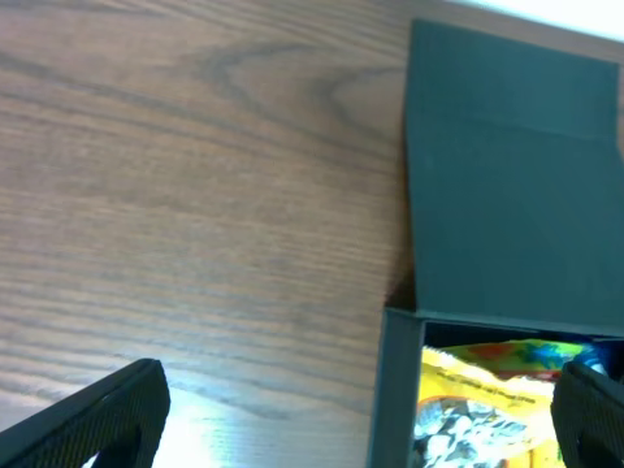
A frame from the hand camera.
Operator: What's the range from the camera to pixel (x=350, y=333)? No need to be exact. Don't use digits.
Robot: thirteen inches
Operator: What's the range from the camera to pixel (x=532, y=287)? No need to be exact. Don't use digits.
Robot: ten inches
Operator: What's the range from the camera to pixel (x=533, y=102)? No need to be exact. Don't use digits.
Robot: fourteen inches
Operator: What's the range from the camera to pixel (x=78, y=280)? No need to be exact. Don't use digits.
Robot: twelve inches
